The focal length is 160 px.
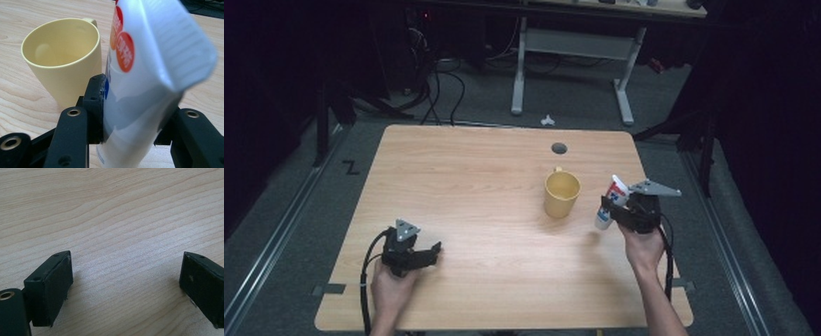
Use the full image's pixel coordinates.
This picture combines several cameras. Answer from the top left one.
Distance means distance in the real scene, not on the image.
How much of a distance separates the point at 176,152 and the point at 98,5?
1.406ft

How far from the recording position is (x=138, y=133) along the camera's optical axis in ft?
0.216

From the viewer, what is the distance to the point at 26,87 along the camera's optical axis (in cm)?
26.3

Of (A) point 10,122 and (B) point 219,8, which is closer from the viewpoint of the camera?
(A) point 10,122

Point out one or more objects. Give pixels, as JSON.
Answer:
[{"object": "white toothpaste tube", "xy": [146, 79]}]

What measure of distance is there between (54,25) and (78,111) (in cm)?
16.2

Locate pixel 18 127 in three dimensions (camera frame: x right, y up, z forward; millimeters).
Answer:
(-130, -61, 221)

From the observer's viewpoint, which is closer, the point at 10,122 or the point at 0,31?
the point at 10,122

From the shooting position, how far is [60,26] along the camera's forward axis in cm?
20.4

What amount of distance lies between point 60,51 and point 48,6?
28.0 centimetres

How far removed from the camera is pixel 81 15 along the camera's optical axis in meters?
0.394

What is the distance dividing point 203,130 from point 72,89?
0.144 m

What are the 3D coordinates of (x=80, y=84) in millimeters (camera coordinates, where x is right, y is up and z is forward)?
(-35, 0, 179)

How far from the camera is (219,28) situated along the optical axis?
34.2 cm

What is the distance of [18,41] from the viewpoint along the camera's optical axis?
1.119ft

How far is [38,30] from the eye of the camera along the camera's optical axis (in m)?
0.191

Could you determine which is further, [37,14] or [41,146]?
[37,14]

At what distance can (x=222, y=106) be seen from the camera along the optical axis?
22.8 centimetres
